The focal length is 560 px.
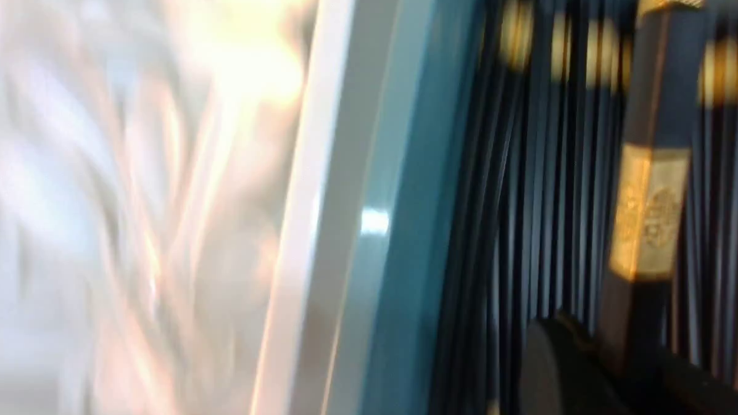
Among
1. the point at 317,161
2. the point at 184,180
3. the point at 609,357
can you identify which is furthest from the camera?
the point at 184,180

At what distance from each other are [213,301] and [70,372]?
79 millimetres

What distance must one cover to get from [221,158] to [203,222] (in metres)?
0.032

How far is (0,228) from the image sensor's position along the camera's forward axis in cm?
28.7

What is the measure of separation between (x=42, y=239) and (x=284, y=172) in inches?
5.06

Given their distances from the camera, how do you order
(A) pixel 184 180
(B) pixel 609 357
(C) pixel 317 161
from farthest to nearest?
(A) pixel 184 180 → (C) pixel 317 161 → (B) pixel 609 357

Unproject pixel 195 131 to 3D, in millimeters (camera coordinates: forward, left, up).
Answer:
(272, 84, 37)

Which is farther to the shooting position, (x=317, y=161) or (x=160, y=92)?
(x=160, y=92)

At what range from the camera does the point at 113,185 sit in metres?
0.276

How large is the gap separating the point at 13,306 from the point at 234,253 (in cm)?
11.8

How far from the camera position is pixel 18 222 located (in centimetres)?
28.4

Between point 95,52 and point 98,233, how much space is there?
0.089m

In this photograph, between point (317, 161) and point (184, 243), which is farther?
point (184, 243)

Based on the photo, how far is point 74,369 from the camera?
0.906 ft

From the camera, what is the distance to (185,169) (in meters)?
0.268

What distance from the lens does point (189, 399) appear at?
271 mm

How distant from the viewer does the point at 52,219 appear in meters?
0.283

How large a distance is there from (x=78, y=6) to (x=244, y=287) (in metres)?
0.162

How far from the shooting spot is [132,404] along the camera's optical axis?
0.891ft

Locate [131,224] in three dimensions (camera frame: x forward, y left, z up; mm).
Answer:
(276, 117, -9)

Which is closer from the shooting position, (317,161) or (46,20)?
(317,161)

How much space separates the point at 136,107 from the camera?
0.908ft

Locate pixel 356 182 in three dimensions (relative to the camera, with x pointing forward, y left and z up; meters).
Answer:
(0.230, 0.005, 0.010)
